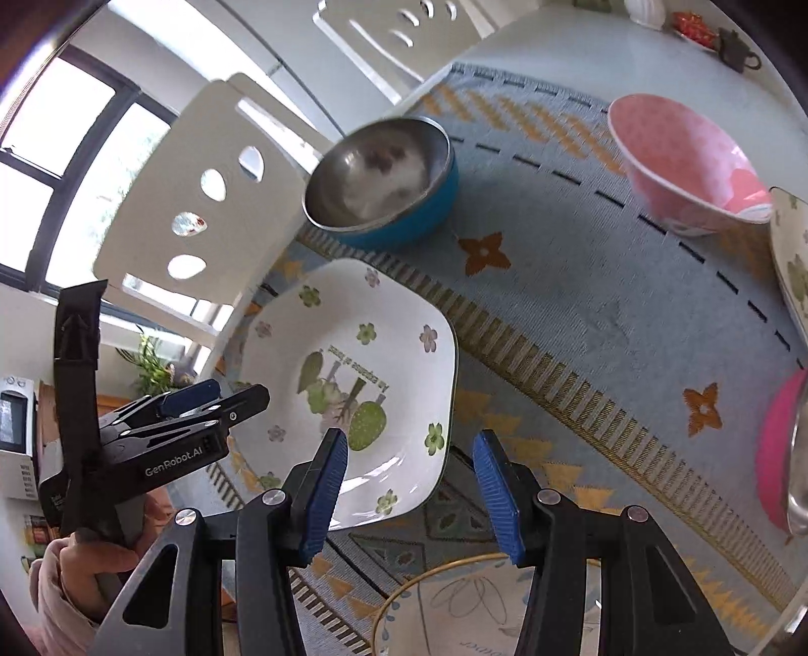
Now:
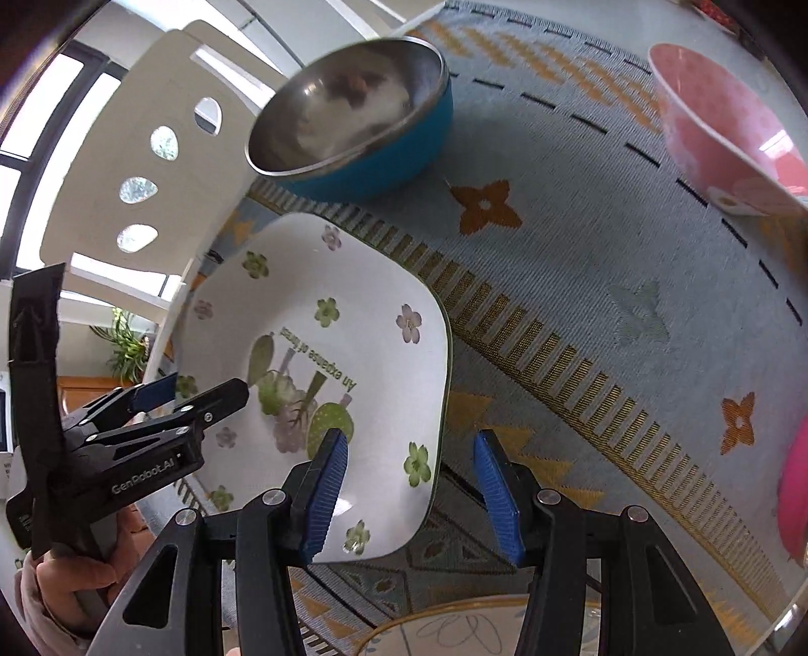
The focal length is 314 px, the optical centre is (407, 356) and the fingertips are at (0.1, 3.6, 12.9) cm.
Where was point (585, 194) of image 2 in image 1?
[560, 238]
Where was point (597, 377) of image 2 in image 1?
[570, 376]
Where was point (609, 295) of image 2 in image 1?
[578, 314]
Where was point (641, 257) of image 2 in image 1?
[604, 283]
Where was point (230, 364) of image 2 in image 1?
[284, 374]
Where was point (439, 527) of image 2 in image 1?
[451, 499]
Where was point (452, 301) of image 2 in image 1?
[460, 324]
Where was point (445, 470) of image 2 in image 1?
[454, 450]
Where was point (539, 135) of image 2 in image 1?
[526, 192]
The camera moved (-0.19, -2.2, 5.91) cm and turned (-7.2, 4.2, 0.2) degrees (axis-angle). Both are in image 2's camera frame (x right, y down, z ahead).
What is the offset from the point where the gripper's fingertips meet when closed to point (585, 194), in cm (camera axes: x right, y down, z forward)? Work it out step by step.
In image 1: (560, 238)
Lens distortion: too large to triangulate
Depth ~ 14.2 cm
Right of the camera ~ 10.3 cm
Down from the camera ~ -9.4 cm
From the fingertips = (right, down, depth) - fingertips = (10.3, -9.4, 14.2) - (0.1, 3.6, 12.9) = (10.2, -13.0, 1.3) cm
If I closed now, would that point be between the fingertips? no
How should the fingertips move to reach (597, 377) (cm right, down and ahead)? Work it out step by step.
In image 1: (570, 376)
Lens distortion: too large to triangulate
Depth ~ 13.7 cm
Right of the camera ~ 9.6 cm
Down from the camera ~ 1.1 cm
From the fingertips = (right, down, depth) - fingertips = (9.6, 1.1, 13.7) - (0.1, 3.6, 12.9) = (9.5, -2.5, 0.8) cm
If I closed now, would that point be between the fingertips? no
